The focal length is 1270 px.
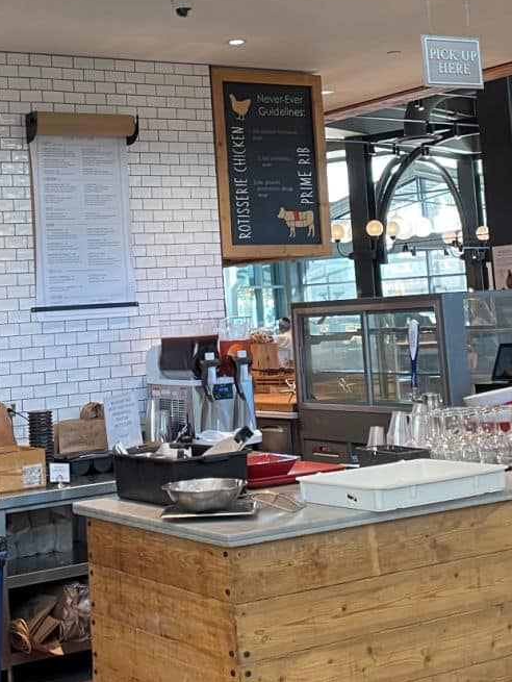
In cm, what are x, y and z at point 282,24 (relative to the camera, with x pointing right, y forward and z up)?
(14, 635, 160)

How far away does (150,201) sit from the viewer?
7052 mm

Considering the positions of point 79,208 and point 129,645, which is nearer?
point 129,645

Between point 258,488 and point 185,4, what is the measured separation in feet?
7.33

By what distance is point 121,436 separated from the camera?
6.98 meters

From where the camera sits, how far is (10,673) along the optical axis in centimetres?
580

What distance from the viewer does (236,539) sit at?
155 inches

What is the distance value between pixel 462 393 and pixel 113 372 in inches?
72.4

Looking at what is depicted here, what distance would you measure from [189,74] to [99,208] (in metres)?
1.03

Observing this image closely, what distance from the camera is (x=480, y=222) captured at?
28.4m

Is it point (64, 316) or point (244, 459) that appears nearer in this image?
point (244, 459)

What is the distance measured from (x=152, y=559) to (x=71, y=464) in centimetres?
191

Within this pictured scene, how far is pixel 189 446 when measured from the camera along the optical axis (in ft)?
16.0

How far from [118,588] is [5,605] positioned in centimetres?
142

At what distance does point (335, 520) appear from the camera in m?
4.15

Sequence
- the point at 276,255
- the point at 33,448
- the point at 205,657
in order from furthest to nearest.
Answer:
the point at 276,255 → the point at 33,448 → the point at 205,657

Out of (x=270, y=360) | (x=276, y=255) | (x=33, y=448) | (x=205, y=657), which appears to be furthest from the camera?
(x=270, y=360)

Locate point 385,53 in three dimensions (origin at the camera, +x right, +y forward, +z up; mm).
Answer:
(758, 7326, 1671)

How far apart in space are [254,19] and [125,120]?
105 cm

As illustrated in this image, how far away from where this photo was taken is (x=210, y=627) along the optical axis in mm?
4035

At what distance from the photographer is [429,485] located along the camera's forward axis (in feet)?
14.4

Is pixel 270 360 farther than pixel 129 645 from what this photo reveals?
Yes

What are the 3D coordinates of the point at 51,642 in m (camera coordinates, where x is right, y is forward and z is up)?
(-0.93, 5.95, -1.35)
